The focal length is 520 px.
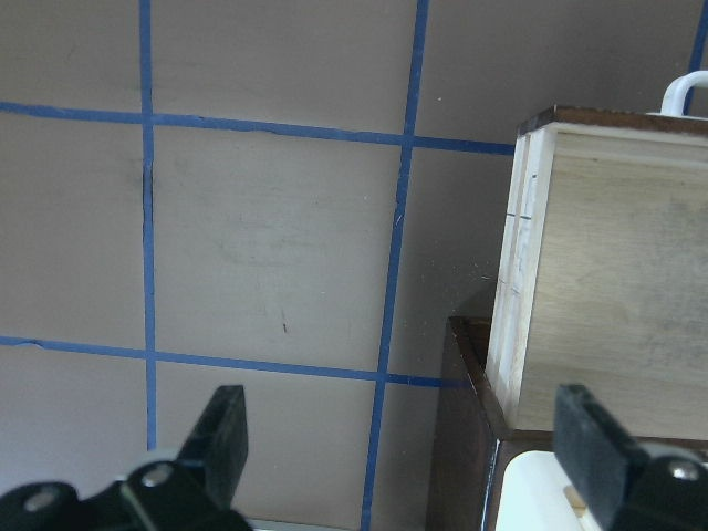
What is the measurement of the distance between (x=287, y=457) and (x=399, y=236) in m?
0.268

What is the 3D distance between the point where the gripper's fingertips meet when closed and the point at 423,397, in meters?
0.388

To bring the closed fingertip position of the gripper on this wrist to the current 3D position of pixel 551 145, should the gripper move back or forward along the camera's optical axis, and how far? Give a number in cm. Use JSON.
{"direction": "forward", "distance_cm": 15.5}

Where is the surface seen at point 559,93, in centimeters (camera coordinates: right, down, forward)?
(17.3, -15.1, 45.5)

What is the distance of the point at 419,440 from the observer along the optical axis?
54.3 centimetres

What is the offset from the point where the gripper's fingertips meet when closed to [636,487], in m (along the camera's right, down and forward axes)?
(0.038, 0.001, -0.067)

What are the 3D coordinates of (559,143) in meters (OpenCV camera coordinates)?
(0.125, -0.078, 0.331)

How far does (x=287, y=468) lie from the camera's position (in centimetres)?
55.7

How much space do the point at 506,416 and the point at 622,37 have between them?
337mm

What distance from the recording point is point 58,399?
54.7cm

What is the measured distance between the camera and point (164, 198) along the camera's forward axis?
1.604 feet

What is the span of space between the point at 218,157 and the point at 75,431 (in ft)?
1.113

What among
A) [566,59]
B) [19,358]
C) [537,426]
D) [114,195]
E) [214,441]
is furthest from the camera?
[19,358]

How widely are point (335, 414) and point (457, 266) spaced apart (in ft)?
0.655

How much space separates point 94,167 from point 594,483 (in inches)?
19.57

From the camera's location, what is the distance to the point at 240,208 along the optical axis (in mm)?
489

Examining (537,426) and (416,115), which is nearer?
(537,426)

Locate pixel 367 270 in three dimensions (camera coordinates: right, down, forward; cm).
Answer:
(0.5, 0.6, 50.0)

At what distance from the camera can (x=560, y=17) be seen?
439mm

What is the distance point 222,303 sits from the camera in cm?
51.3

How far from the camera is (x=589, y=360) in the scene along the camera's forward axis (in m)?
0.382

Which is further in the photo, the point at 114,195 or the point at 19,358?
the point at 19,358

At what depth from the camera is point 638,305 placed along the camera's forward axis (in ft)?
1.227

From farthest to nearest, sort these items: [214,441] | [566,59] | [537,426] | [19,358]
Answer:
[19,358]
[566,59]
[537,426]
[214,441]

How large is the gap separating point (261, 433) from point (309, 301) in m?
0.157

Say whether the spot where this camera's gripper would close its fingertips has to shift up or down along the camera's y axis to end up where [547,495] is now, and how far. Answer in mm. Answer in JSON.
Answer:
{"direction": "down", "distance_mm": 90}
